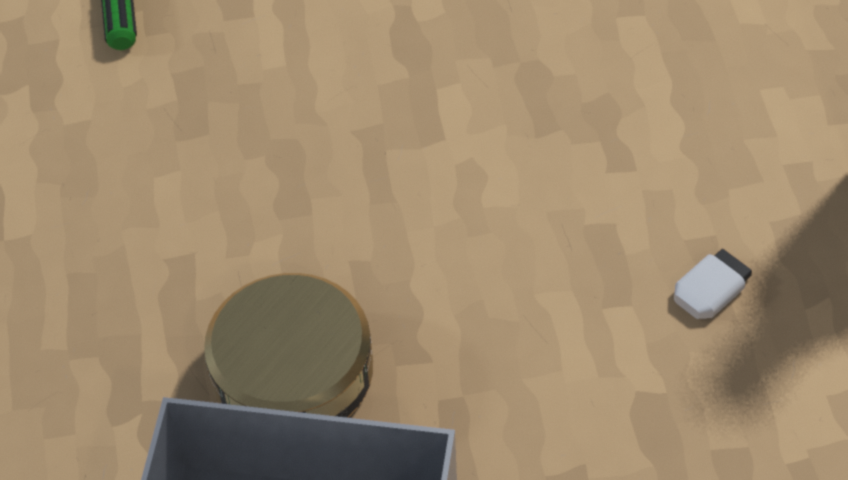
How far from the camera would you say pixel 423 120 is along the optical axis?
1.068 m

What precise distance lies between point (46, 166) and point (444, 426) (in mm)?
286

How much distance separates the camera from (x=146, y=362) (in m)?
0.977

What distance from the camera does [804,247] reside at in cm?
100.6

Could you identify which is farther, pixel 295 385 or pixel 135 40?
pixel 135 40

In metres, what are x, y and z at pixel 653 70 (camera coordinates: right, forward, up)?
(0.134, 1.084, 0.099)

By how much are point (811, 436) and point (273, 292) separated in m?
0.284

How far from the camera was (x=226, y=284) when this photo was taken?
1.005 metres

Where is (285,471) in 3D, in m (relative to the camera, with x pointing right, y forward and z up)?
(-0.069, 0.924, -0.116)

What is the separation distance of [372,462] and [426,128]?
238 millimetres

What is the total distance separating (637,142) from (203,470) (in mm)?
313

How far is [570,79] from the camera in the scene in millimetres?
1082

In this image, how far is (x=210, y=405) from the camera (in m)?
0.882

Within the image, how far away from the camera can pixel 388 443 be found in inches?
34.84

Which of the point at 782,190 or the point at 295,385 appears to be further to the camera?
the point at 782,190

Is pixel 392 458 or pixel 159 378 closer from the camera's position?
pixel 392 458

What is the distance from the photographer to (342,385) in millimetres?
926
